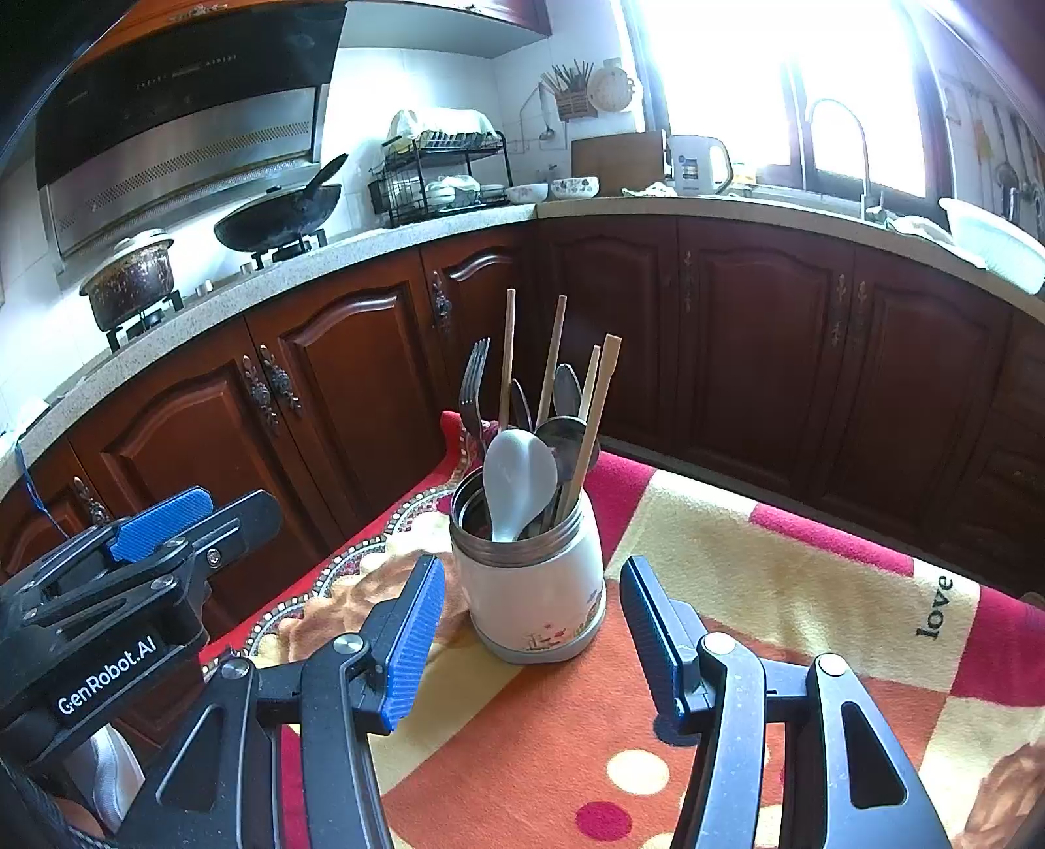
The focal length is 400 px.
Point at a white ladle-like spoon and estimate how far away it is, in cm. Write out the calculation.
Position in the image: (516, 477)
Edges: (514, 428), (526, 526)
Span in the image = sqrt((526 - 514)^2 + (526 - 428)^2) = 99 px
Real span ≈ 5.9 cm
Distance from the camera = focal length * real span / span in the image = 400 * 5.9 / 99 = 23.8 cm
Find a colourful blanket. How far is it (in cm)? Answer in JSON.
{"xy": [752, 588], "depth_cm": 27.2}
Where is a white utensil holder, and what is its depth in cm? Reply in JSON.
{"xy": [533, 595], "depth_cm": 23.0}
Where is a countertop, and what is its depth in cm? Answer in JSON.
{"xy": [392, 242], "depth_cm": 69.0}
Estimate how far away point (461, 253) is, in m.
0.848
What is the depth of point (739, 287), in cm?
74.5
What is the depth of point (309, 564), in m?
0.788
